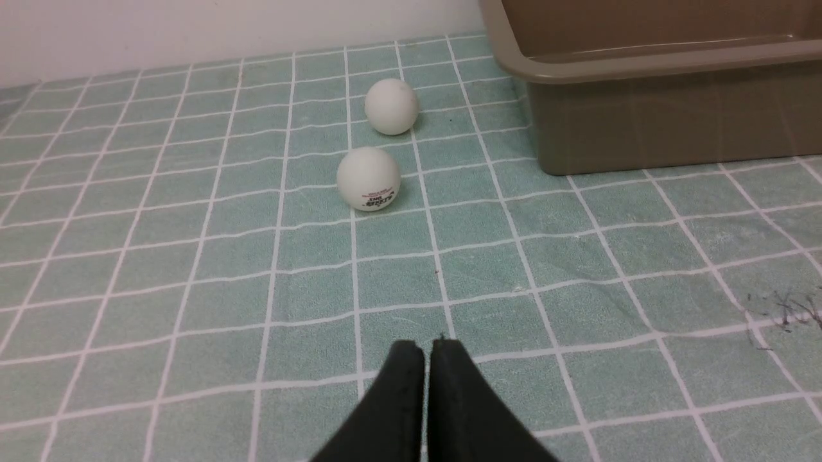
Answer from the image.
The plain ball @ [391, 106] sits 41.0cm from the camera.
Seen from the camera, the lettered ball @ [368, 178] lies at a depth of 34.5cm.
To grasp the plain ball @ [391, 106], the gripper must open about 3.8cm.
